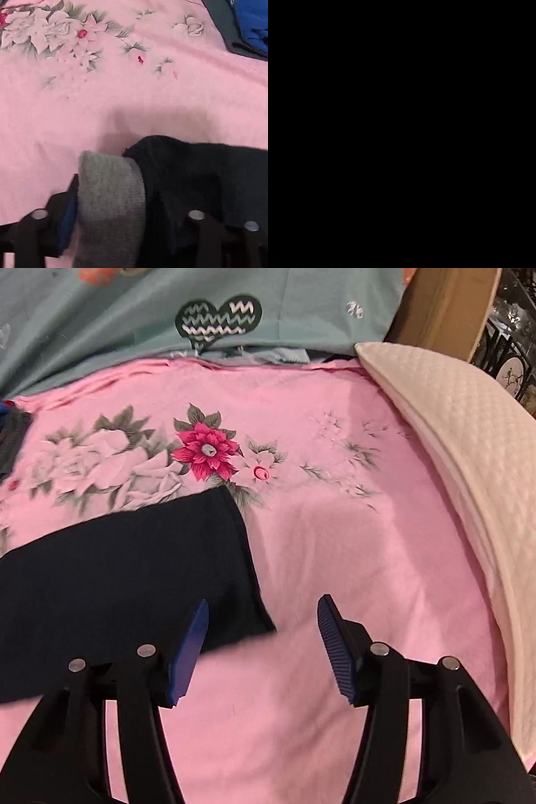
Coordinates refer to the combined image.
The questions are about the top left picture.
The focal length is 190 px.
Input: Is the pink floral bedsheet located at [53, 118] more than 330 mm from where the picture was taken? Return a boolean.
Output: false
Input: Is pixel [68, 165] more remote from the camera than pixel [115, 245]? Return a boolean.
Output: true
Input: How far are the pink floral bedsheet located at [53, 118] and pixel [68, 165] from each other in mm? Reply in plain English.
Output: From the pink floral bedsheet located at [53, 118] to pixel [68, 165] it is 48 mm.
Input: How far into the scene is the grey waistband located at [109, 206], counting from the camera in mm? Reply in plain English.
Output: Along the camera's viewing axis, the grey waistband located at [109, 206] is 107 mm out.
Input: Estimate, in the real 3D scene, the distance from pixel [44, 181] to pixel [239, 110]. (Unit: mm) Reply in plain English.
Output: distance from pixel [44, 181] to pixel [239, 110] is roughly 180 mm
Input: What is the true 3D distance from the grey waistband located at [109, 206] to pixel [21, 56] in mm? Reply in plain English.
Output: The actual distance between the grey waistband located at [109, 206] and pixel [21, 56] is close to 212 mm.
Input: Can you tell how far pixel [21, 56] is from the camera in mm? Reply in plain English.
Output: Relative to the camera, pixel [21, 56] sits at a depth of 201 mm.
